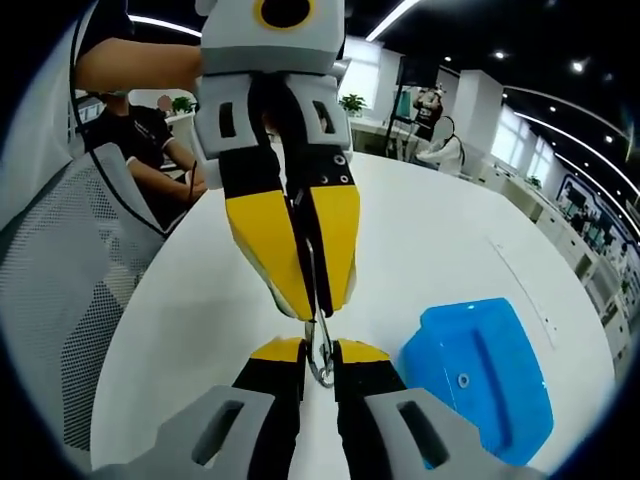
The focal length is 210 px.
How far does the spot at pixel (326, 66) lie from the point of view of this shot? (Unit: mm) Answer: about 90 mm
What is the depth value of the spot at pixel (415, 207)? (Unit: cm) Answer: about 39.8 cm
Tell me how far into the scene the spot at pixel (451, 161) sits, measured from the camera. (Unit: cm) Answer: about 172.0 cm
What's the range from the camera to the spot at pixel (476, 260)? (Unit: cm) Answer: about 28.7 cm
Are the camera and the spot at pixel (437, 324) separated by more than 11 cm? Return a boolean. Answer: true
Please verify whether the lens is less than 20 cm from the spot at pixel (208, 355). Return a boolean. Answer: true
